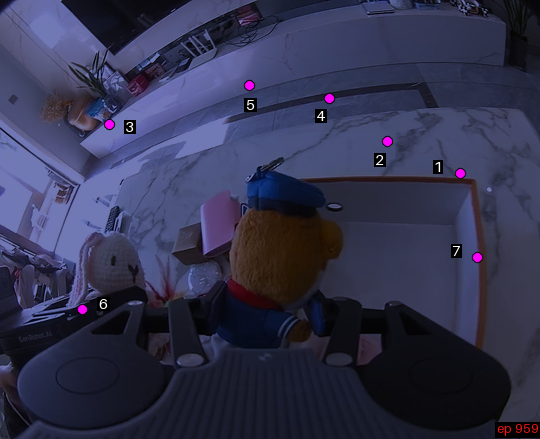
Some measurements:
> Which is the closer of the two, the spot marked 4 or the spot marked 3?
When the spot marked 4 and the spot marked 3 are compared by distance to the camera, the closer is the spot marked 4.
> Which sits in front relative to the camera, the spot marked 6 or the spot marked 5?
Comparing the spot marked 6 with the spot marked 5, the nearer to the camera is the spot marked 6.
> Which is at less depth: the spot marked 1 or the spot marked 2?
Comparing how far the spot marked 1 and the spot marked 2 are from the camera, the nearer is the spot marked 1.
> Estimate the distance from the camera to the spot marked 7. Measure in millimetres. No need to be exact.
In camera coordinates, the spot marked 7 has a depth of 187 mm.
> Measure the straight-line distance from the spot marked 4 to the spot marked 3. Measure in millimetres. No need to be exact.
The direct distance between the spot marked 4 and the spot marked 3 works out to 1750 mm.
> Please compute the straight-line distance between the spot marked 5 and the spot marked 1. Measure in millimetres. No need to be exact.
Between the spot marked 5 and the spot marked 1, the distance is 1346 mm.
